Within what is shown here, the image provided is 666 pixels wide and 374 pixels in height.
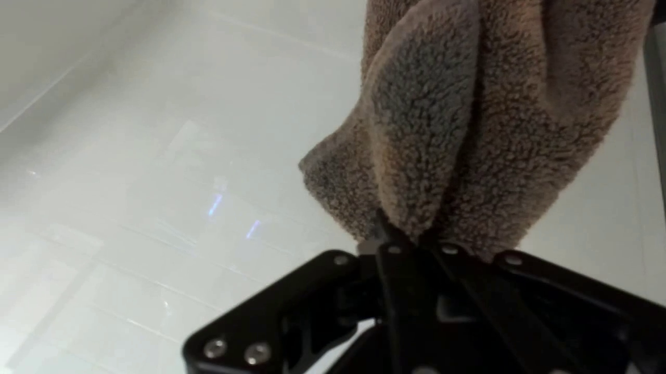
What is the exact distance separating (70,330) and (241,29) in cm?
126.0

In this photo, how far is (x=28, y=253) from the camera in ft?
3.688

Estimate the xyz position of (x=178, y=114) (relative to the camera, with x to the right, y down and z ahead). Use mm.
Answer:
(-568, -276, 1399)

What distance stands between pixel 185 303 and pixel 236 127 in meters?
0.632

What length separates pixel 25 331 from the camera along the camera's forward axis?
102.9 centimetres

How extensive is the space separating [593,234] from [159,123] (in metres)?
1.446

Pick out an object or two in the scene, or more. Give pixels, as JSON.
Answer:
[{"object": "brown towel", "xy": [521, 124]}]

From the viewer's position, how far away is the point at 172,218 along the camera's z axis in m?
1.205

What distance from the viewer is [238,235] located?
119.1cm

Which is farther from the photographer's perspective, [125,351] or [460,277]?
[125,351]

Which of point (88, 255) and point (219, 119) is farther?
point (219, 119)

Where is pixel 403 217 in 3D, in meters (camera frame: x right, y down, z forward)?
(0.026, 0.011, 0.143)

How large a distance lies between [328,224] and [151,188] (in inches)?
23.25

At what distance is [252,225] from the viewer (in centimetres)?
121.0

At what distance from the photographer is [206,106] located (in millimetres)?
1423

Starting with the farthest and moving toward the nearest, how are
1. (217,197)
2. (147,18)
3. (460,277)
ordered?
1. (147,18)
2. (217,197)
3. (460,277)

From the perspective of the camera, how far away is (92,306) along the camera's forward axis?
1065 mm

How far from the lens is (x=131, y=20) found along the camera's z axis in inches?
62.40
